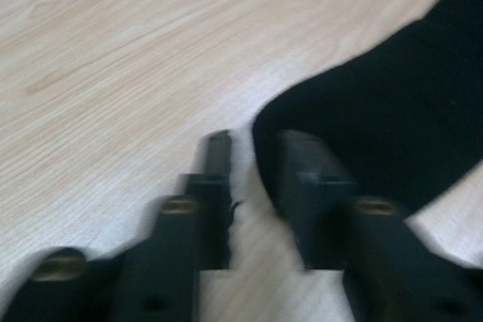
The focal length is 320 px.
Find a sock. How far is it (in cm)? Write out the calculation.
Location: (410, 111)
Edge pixels: (377, 46), (463, 173)
Span in the image = sqrt((463 - 377)^2 + (173 - 46)^2) = 153 px
Actual span: about 8.2 cm
Distance from the camera = focal length * actual span / span in the image = 320 * 8.2 / 153 = 17.2 cm
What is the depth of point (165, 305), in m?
0.05
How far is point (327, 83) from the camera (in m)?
0.17
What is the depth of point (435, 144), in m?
0.14
